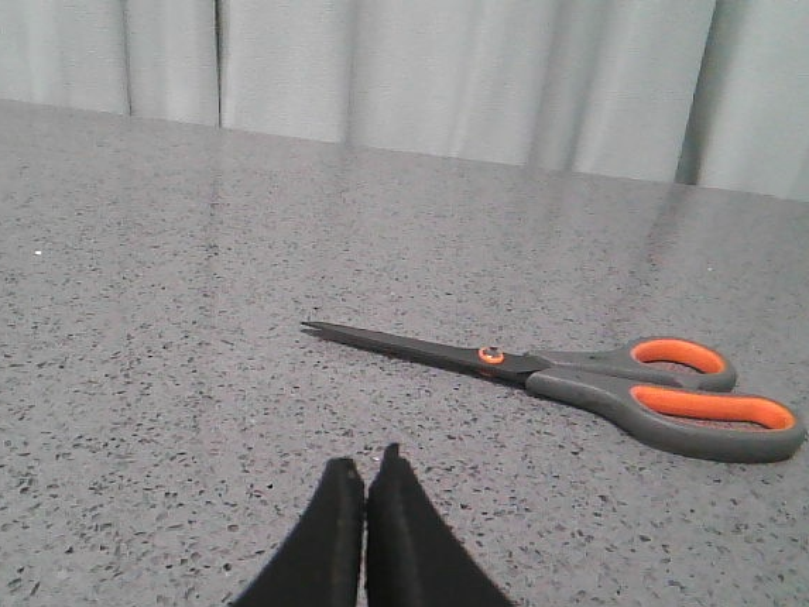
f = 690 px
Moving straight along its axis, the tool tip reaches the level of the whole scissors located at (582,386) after 14.8cm.
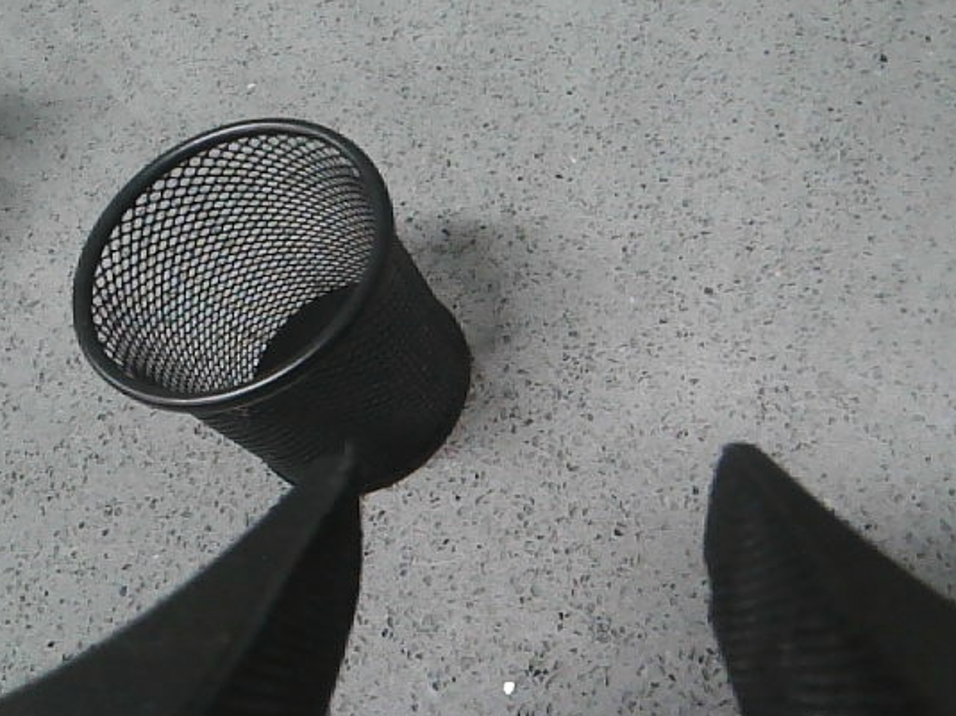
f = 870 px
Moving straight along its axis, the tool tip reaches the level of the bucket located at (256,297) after 19.2cm.
